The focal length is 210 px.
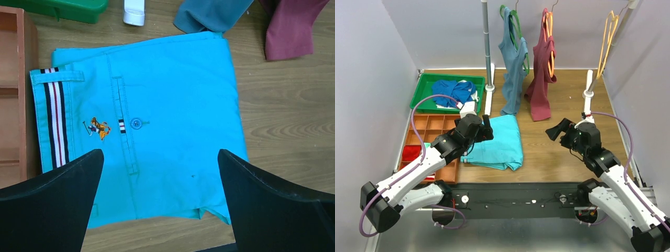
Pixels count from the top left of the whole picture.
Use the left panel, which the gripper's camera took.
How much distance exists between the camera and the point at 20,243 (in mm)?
70

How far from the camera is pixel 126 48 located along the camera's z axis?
283 millimetres

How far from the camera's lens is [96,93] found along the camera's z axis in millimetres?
264

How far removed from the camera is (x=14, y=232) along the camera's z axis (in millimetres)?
66

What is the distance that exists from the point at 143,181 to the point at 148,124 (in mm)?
78

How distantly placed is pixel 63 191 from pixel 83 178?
0.071 ft

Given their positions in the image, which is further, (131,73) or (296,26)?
(296,26)

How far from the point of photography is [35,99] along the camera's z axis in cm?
22.6

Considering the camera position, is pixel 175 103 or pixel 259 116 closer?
pixel 175 103

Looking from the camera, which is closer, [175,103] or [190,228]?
[175,103]

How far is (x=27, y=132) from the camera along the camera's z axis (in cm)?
23.0

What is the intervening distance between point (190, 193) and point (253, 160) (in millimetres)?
144

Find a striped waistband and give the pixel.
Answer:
(56, 115)

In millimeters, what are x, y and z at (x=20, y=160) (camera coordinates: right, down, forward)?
(-165, 36, 225)

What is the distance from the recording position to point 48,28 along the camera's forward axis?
0.919 feet

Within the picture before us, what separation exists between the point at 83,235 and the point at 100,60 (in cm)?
21.7

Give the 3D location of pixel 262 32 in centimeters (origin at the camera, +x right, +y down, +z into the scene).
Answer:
(17.6, -18.0, 38.2)

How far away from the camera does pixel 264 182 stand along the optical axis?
0.284ft
